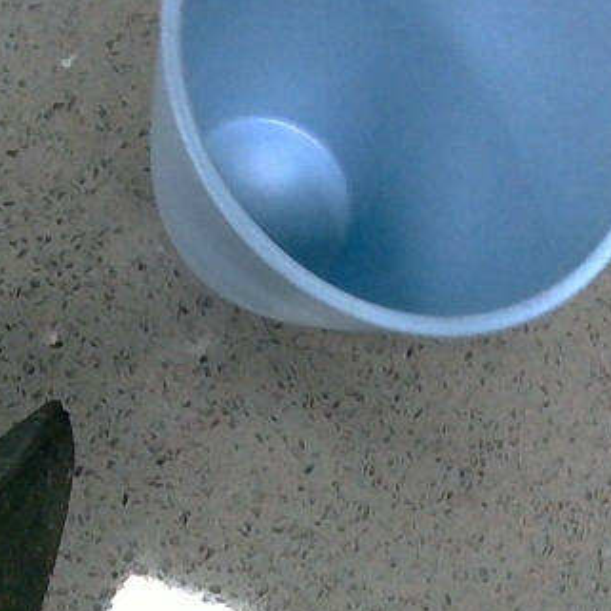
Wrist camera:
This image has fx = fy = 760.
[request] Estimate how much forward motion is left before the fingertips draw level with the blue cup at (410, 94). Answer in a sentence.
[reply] The remaining forward travel before the fingers are even with the blue cup at (410, 94) is 97mm.
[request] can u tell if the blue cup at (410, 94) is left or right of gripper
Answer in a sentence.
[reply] To bring the tool in line with the blue cup at (410, 94), nudge it right.
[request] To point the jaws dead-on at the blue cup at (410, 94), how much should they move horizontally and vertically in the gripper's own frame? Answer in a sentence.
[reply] To center the blue cup at (410, 94) on the tool axis, the gripper moves 14mm right and 23mm up.
